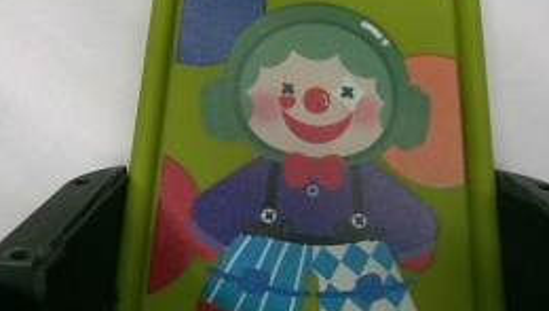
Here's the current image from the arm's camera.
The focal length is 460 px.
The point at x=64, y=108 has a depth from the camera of 110mm.
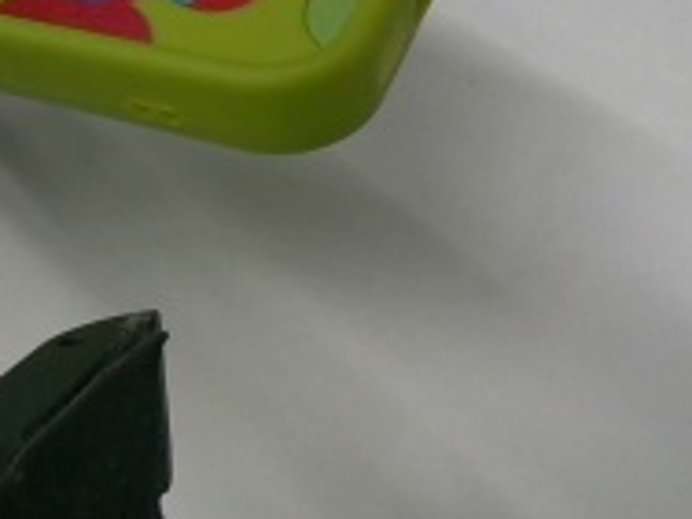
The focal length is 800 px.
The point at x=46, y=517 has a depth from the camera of 66mm.
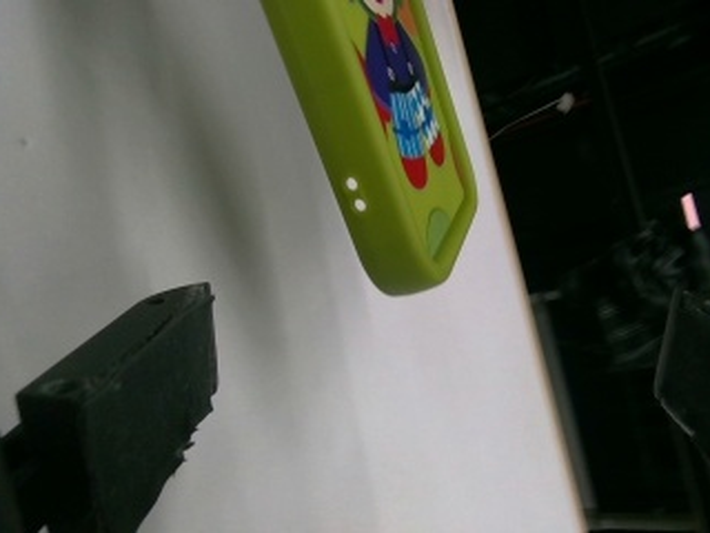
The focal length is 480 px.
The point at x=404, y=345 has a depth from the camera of 243mm.
